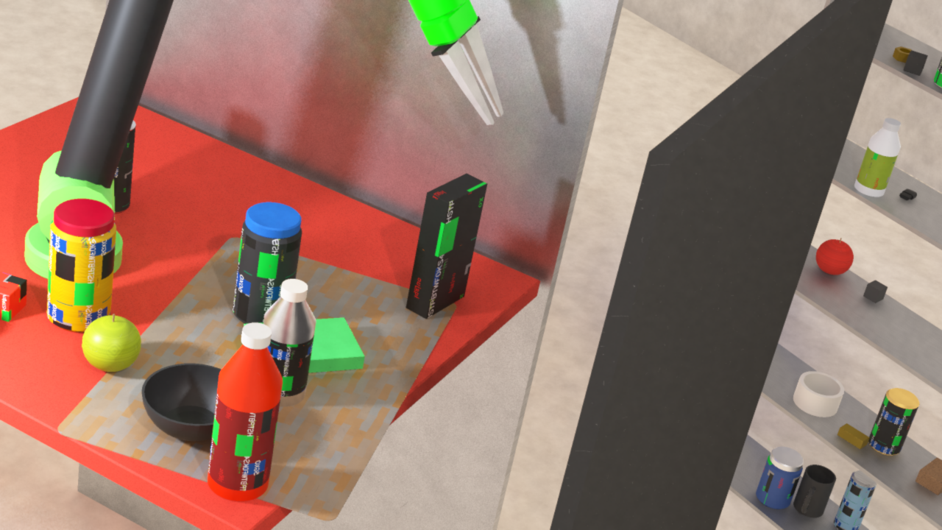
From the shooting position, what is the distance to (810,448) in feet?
11.336

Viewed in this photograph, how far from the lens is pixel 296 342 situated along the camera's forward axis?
178.1cm

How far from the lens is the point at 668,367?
4.902 feet

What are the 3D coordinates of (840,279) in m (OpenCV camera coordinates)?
(0.742, 0.029, 3.086)

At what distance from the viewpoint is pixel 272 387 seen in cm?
160.8

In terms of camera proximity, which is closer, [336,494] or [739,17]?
[336,494]

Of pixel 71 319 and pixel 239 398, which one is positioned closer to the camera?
pixel 239 398

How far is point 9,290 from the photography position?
186.5 centimetres

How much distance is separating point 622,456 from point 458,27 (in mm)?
703

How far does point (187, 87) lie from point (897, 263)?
8.306ft

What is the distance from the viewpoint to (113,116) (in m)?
1.883

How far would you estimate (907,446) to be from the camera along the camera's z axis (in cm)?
306.5

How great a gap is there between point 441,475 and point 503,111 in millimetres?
637

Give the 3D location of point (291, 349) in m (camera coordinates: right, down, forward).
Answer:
(-0.208, 0.098, 1.784)

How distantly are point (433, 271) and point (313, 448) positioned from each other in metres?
0.341

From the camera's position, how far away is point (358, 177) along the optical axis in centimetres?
229.8

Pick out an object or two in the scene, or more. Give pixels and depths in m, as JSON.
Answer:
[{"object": "bowl", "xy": [182, 400], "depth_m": 1.787}, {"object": "jar", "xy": [81, 263], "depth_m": 1.826}]
